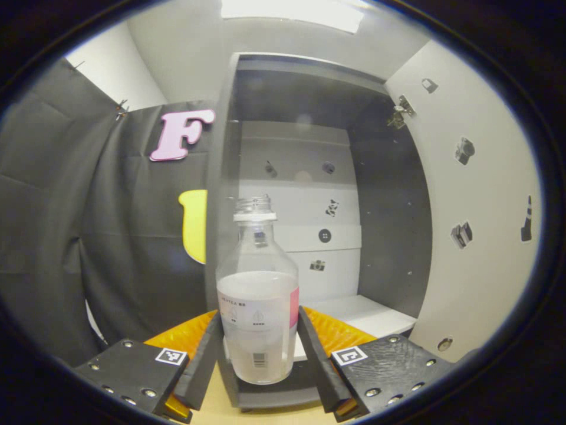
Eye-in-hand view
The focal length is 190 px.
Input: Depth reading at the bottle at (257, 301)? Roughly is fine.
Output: 98 mm.
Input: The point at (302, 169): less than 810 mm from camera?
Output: Yes.
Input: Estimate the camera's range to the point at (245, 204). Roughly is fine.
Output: 125 mm.
